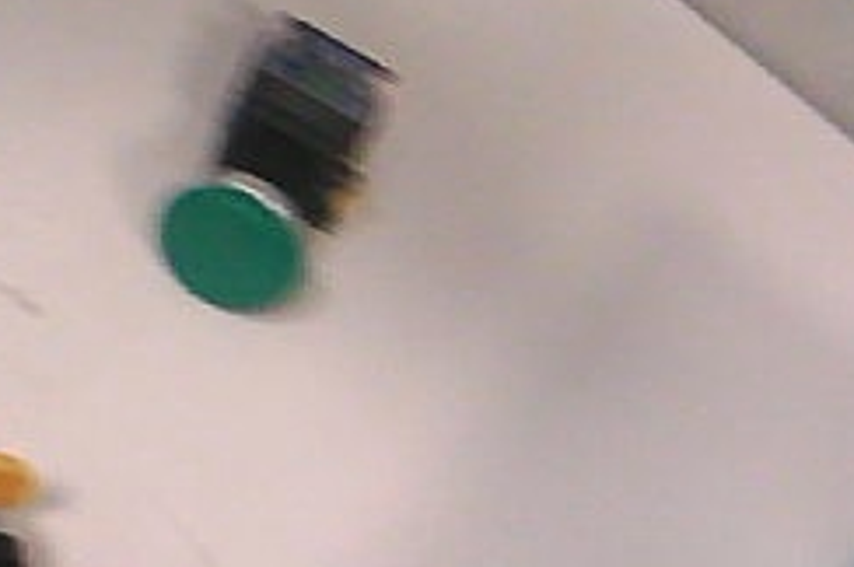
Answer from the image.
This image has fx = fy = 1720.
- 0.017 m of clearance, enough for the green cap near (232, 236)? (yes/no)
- No
